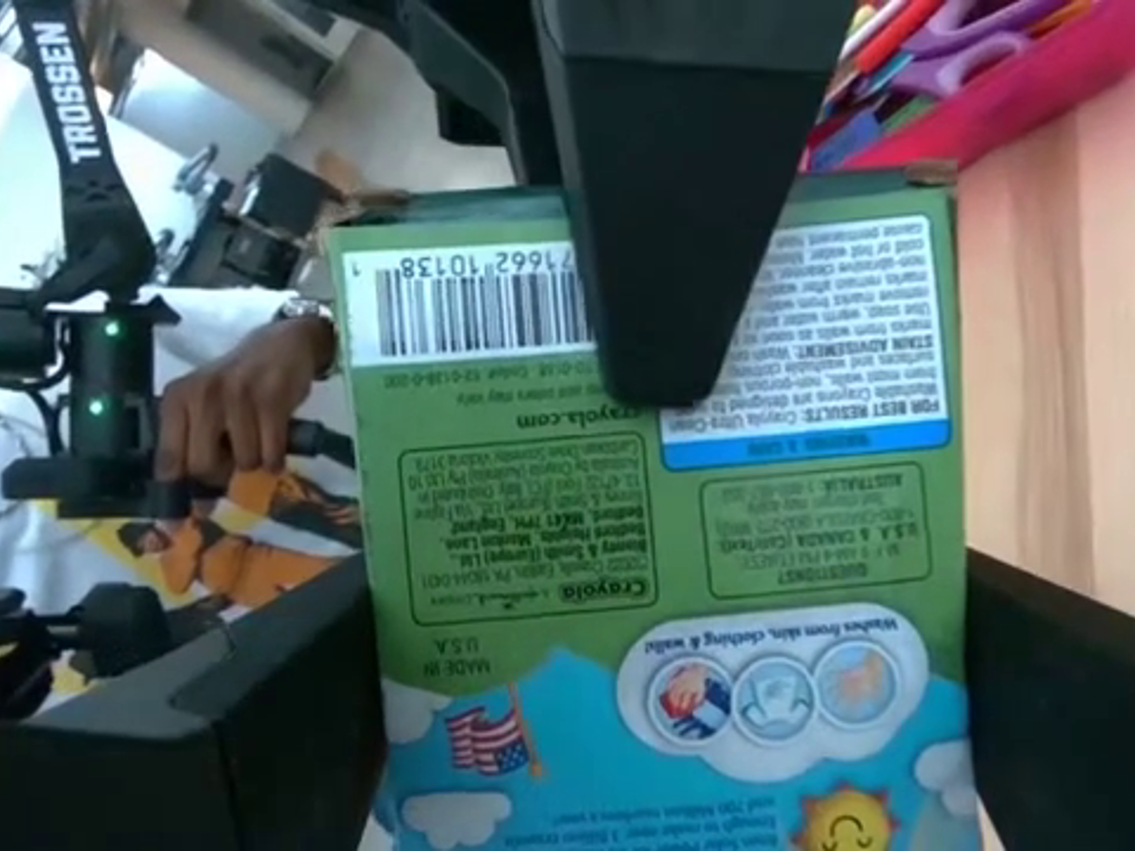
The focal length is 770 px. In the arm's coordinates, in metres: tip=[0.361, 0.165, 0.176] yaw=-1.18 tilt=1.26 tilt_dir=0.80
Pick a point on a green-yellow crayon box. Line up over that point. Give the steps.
Green-yellow crayon box: at (665, 580)
Spot straight below the gripper: (655, 559)
Gap right in the image ≈ 0.015 m
Gap up in the image ≈ -0.015 m
Image right, in the arm's axes = (cos(yaw), sin(yaw)) = (cos(-1.18), sin(-1.18)) = (0.381, -0.925)
Image up, in the arm's axes = (-sin(yaw), cos(yaw)) = (0.925, 0.381)
Move = gap right * image right + gap up * image up = 0.015 * (0.381, -0.925) + (-0.015) * (0.925, 0.381) = (-0.008, -0.020) m
New position = tip + move = (0.361, 0.165) + (-0.008, -0.020) = (0.353, 0.145) m
Distance to move = sqrt((-0.008)^2 + (-0.020)^2) = 0.022 m
Lined up before moving (within 0.02 m)? 0.022 >= 0.02, so no
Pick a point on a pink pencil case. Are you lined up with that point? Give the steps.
Pink pencil case: at (1103, 46)
Spot straight below the gripper: (655, 559)
Gap right in the image ≈ 0.093 m
Gap up in the image ≈ 0.228 m
Image right, in the arm's axes = (cos(yaw), sin(yaw)) = (cos(-1.18), sin(-1.18)) = (0.381, -0.925)
Image up, in the arm's axes = (-sin(yaw), cos(yaw)) = (0.925, 0.381)
Move = gap right * image right + gap up * image up = 0.093 * (0.381, -0.925) + 0.228 * (0.925, 0.381) = (0.246, 0.001) m
New position = tip + move = (0.361, 0.165) + (0.246, 0.001) = (0.607, 0.166) m
Distance to move = sqrt(0.246^2 + 0.001^2) = 0.246 m
Lined up (within 0.02 m)? 0.246 >= 0.02, so no
